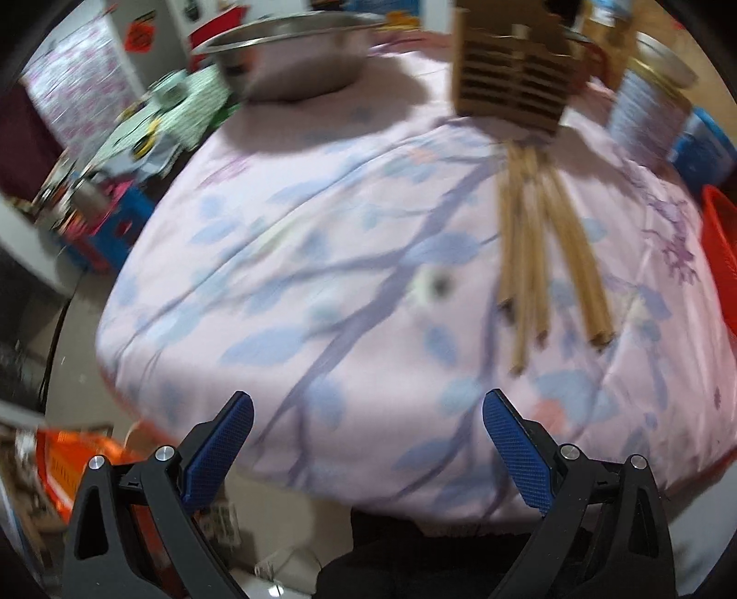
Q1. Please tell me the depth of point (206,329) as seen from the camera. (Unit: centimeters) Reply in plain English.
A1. Its depth is about 16.9 cm.

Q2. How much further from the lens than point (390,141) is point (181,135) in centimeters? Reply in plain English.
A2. Estimated 76.7 cm.

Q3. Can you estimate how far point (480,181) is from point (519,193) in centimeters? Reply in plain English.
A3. The distance is about 3.7 cm.

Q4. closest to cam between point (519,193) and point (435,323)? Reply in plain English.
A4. Point (435,323), it seems.

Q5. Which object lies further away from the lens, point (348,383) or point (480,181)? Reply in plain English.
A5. That would be point (480,181).

